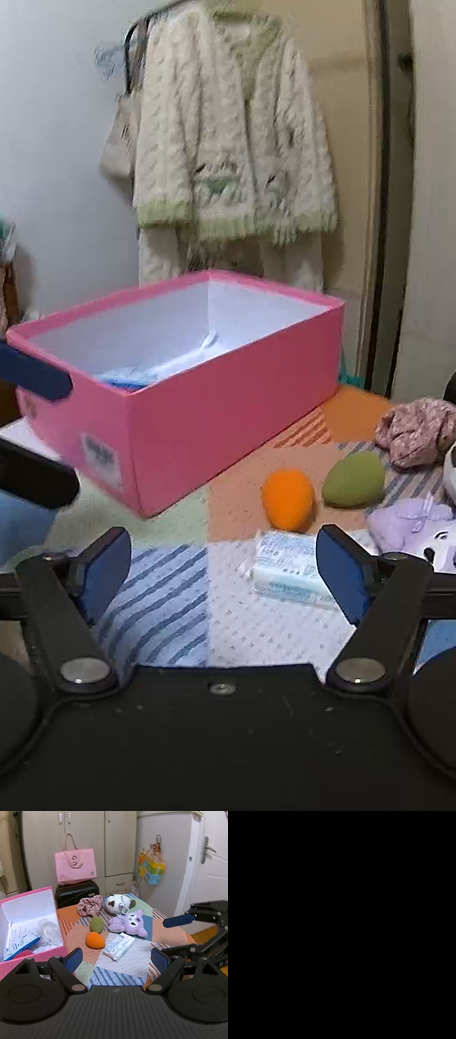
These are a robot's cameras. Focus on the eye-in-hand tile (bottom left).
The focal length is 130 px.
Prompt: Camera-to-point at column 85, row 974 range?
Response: Approximately 10.7 inches

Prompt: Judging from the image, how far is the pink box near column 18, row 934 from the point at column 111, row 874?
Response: Approximately 42.4 inches

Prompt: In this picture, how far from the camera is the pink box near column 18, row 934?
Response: Approximately 13.7 inches

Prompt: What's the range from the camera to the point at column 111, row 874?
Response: Approximately 48.6 inches

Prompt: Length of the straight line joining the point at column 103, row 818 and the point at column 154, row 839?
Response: Approximately 19.1 inches

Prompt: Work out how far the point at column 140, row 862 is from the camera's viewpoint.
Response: Approximately 41.7 inches

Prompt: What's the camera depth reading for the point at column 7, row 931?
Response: Approximately 13.6 inches

